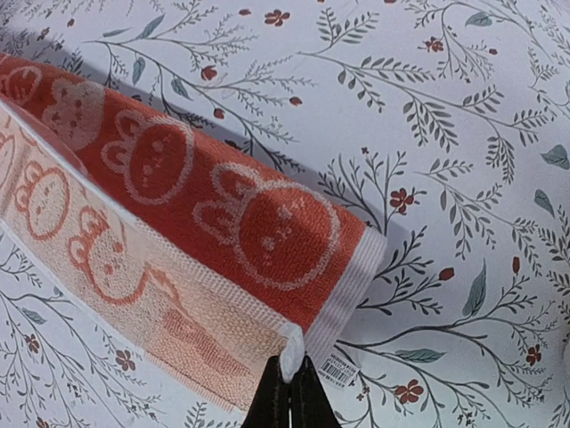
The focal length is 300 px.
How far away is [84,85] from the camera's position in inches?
6.47

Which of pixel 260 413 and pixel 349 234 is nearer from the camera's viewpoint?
pixel 260 413

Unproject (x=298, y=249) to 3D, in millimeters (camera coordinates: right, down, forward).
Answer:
(6, 18, 144)

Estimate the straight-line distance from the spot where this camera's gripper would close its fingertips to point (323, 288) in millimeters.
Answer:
52

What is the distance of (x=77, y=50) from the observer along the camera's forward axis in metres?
0.185

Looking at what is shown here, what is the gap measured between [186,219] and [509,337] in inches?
7.79

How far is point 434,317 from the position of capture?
0.467 ft

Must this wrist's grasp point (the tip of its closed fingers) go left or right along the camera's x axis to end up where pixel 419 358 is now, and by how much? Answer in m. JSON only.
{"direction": "right", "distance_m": 0.070}

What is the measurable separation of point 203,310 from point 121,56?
0.602 ft

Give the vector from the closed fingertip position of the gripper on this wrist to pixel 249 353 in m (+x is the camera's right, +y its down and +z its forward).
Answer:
(-0.020, 0.018, 0.046)

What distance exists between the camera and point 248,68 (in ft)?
0.556

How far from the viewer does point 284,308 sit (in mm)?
141

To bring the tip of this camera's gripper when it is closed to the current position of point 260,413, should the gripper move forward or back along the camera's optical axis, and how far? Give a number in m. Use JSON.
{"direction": "back", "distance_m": 0.033}

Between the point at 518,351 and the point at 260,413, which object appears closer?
the point at 260,413

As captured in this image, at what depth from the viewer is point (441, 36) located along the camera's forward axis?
0.167 m

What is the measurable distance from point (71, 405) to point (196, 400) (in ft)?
0.335

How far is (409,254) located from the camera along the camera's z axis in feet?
0.486

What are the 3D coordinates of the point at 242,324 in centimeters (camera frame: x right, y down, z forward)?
(-2.1, 5.4, 13.8)

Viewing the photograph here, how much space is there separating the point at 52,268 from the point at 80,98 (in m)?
0.115

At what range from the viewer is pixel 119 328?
147 millimetres

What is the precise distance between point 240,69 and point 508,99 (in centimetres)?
17.9

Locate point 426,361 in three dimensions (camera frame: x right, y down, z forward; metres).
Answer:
(0.076, 0.081, 0.139)

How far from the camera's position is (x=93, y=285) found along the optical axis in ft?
0.494

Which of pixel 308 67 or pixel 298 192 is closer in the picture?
pixel 298 192

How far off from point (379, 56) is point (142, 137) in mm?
151
